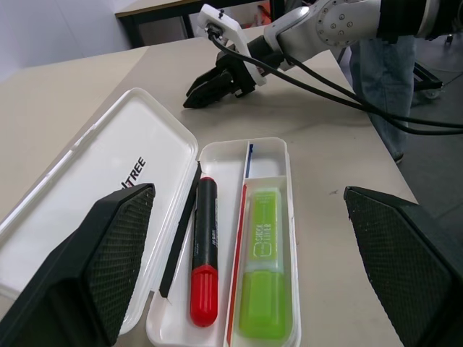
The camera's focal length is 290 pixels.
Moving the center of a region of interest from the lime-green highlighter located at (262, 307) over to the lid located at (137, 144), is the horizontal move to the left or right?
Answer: left
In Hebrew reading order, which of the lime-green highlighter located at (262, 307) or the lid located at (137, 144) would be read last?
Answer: the lid
